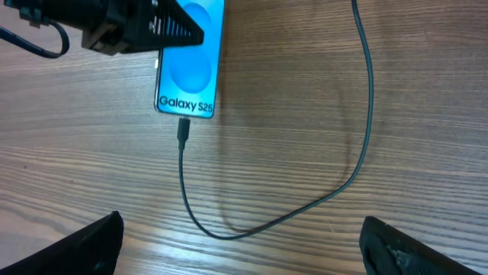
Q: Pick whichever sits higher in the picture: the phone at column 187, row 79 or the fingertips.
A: The phone at column 187, row 79
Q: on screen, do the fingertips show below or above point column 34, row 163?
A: Below
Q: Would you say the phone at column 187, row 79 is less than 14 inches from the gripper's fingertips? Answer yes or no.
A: Yes
